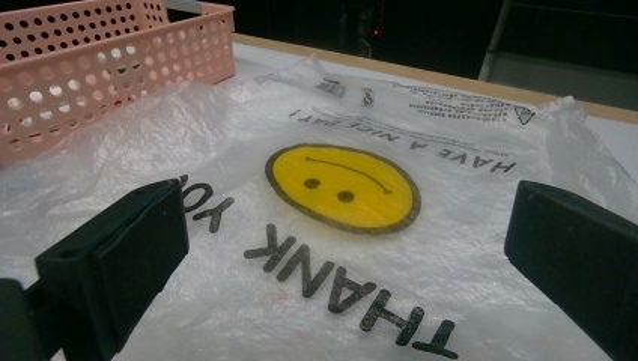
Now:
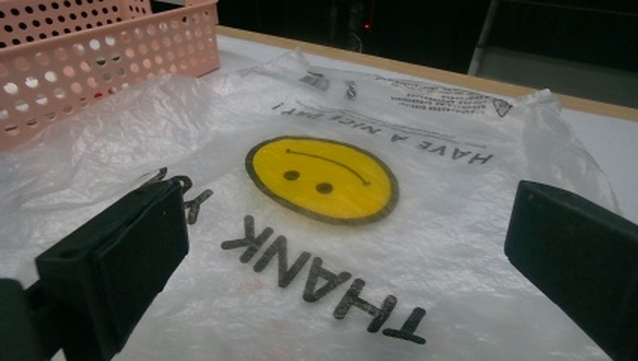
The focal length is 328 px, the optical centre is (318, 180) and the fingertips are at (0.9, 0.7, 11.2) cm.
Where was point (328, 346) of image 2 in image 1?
[357, 359]
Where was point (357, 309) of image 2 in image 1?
[384, 320]
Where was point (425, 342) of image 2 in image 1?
[457, 357]
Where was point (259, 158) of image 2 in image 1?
[279, 166]
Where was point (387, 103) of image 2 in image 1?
[405, 110]
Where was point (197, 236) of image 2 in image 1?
[219, 245]
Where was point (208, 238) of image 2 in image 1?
[230, 247]
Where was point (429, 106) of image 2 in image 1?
[448, 113]
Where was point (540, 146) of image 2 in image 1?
[565, 155]
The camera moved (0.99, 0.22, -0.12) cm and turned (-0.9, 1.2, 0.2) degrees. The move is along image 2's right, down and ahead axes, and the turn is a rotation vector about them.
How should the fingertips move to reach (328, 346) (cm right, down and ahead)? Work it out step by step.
Match in image 1: (357, 359)
Lens distortion: small
With the camera's turn undone = (357, 359) rotated by (0.9, -1.2, -0.2) degrees = (350, 352)
Shift in x = 350 - 328 = 22 px
Pixels from centre = 350 - 318 = 32 px
Depth = (focal length × move right - pixels from centre × move ahead) / shift = (328 × 0.99 - 32 × (-0.12)) / 22 = (324.72 - (-3.84)) / 22 = 328.56 / 22 = 14.9 cm
Right of the camera = (x - centre x) × depth / focal length = (328 - 318) × 14.9 / 328 = 0.5 cm
Down from the camera = (y - centre y) × depth / focal length = (346 - 180) × 14.9 / 328 = 7.5 cm
Offset = (right, down, depth) - fingertips = (0.5, 7.5, 14.9) - (0.9, 0.7, 11.2) = (-0.4, 6.8, 3.7) cm
Would the fingertips close on that exact spot? no
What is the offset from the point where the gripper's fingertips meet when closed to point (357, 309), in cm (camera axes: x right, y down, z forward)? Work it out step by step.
Match in image 1: (384, 320)
Lens distortion: small
With the camera's turn undone = (384, 320) rotated by (0.9, -1.2, -0.2) degrees = (377, 313)
Shift in x = 377 - 357 = 20 px
Pixels from centre = 377 - 318 = 59 px
Depth = (focal length × move right - pixels from centre × move ahead) / shift = (328 × 0.99 - 59 × (-0.12)) / 20 = (324.72 - (-7.08)) / 20 = 331.8 / 20 = 16.6 cm
Right of the camera = (x - centre x) × depth / focal length = (357 - 318) × 16.6 / 328 = 2.0 cm
Down from the camera = (y - centre y) × depth / focal length = (309 - 180) × 16.6 / 328 = 6.5 cm
Offset = (right, down, depth) - fingertips = (2.0, 6.5, 16.6) - (0.9, 0.7, 11.2) = (1.1, 5.8, 5.4) cm
Would the fingertips close on that exact spot? no
